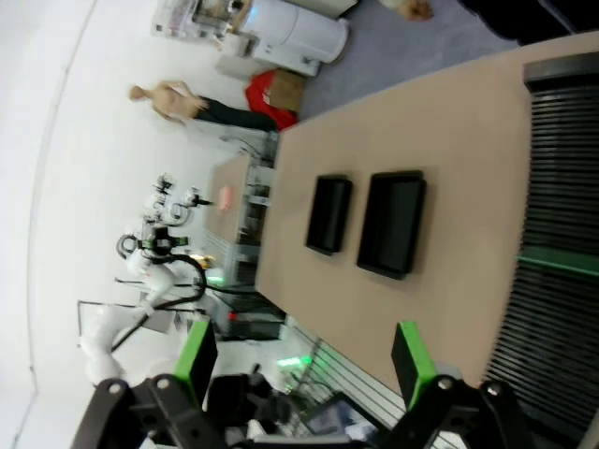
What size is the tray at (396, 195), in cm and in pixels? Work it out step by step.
Physical size ≈ 19.1 cm
Edge pixels: (382, 275), (400, 172)
Apparent size = √((400 - 382)² + (275 - 172)²) = 105 px
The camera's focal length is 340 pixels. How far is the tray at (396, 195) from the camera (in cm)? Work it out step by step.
Depth = focal length × physical size / apparent size = 340 × 19.1 / 105 = 61.8 cm
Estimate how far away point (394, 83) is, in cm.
196.2
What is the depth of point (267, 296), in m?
1.12
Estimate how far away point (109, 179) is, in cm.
309.7
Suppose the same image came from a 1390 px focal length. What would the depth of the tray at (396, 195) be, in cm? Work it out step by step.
Depth = focal length × physical size / apparent size = 1390 × 19.1 / 105 = 252.8 cm
